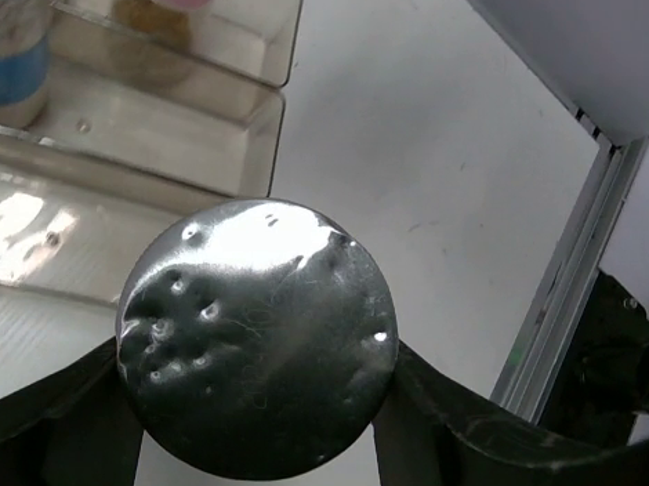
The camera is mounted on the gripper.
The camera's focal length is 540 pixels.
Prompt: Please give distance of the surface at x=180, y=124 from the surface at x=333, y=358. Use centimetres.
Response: about 31.1 centimetres

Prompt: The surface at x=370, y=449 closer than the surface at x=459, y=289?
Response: yes

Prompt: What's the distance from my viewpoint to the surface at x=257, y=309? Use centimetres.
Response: about 10.5 centimetres

